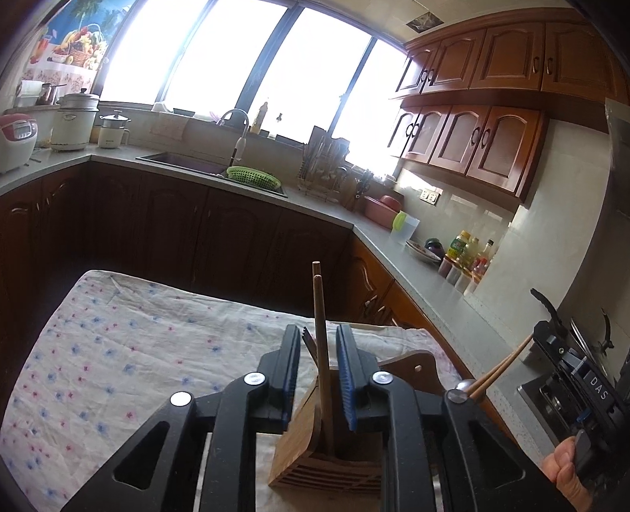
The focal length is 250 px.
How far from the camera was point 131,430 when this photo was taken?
0.523 ft

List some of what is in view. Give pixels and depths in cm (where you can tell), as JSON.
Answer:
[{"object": "green basket", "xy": [254, 178], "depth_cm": 124.0}, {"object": "dish rack", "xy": [324, 172], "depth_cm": 146.9}, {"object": "floral cloth", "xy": [126, 347], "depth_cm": 24.9}, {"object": "wooden utensil holder", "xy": [314, 443]}]

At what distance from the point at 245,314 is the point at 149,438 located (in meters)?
0.392

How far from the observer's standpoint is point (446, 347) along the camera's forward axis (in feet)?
1.950

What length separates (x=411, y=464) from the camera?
0.135 ft

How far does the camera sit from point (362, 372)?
0.084 m

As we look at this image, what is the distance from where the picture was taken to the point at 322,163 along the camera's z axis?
1445mm

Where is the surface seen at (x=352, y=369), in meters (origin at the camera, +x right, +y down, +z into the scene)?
(0.014, 0.042, 0.085)

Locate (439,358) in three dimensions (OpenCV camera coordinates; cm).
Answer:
(31.0, 25.3, 53.1)

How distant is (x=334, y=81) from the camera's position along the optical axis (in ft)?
4.380

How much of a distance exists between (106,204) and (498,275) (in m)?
1.778

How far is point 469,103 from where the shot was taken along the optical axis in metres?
1.010

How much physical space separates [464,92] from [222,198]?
1.360 metres

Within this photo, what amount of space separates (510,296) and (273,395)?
3.354 ft

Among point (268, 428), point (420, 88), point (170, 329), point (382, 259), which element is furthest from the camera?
point (420, 88)

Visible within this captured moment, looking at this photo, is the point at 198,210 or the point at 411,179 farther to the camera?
the point at 411,179

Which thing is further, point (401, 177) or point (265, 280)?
point (401, 177)

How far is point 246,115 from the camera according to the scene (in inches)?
53.20
